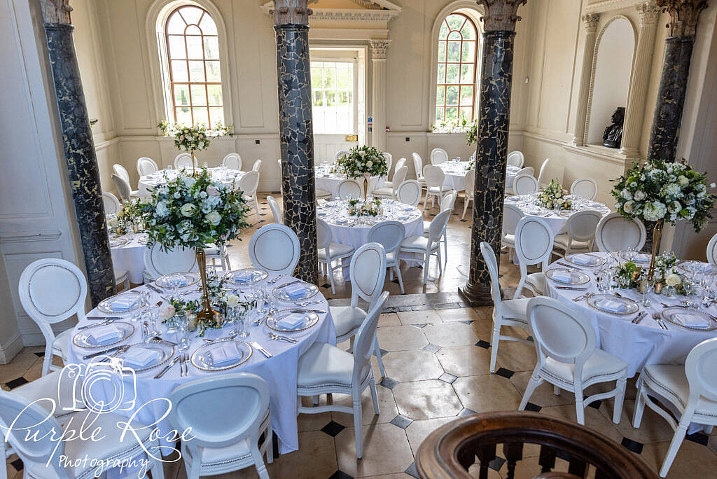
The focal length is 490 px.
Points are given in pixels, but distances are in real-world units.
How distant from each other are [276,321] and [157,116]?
8047mm

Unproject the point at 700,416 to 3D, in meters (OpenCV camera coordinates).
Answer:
(2.00, 1.03, 2.85)

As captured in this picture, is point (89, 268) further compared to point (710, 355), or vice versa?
point (89, 268)

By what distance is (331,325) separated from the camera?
11.4ft

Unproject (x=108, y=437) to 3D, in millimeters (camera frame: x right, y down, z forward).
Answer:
(-1323, 1045, 2572)

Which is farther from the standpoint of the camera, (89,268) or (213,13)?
(213,13)

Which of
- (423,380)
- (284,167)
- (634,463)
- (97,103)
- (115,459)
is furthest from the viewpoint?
(97,103)

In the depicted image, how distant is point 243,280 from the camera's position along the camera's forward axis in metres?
3.82

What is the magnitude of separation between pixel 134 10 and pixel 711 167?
9.59 meters

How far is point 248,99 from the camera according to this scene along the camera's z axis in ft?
32.5

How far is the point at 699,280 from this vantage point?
3.75 m

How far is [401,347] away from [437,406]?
2.79 feet

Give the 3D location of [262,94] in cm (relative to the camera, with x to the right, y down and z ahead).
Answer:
(-195, -296, 992)

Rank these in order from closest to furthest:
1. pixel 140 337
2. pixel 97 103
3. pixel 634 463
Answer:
pixel 634 463 → pixel 140 337 → pixel 97 103

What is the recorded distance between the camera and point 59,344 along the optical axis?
3.52 metres

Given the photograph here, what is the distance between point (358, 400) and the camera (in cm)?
303

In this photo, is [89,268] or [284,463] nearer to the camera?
[284,463]

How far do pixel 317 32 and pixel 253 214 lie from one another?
3.88m

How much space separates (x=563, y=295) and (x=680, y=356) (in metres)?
0.82

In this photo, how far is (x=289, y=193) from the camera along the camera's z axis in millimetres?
4746

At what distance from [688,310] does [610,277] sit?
0.59 m

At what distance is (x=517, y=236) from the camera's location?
470 centimetres

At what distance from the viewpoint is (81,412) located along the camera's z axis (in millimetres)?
2779
